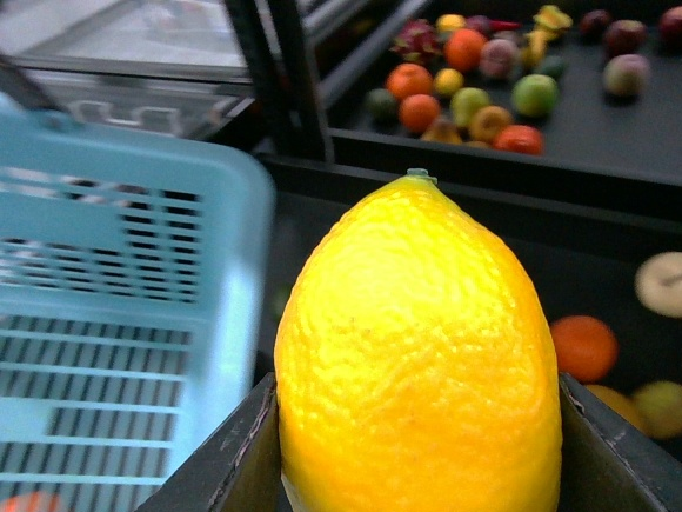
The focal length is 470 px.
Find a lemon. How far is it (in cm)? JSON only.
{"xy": [416, 359], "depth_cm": 7.6}
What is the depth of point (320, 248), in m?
0.09
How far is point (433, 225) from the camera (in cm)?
8.6
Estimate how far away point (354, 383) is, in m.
0.08
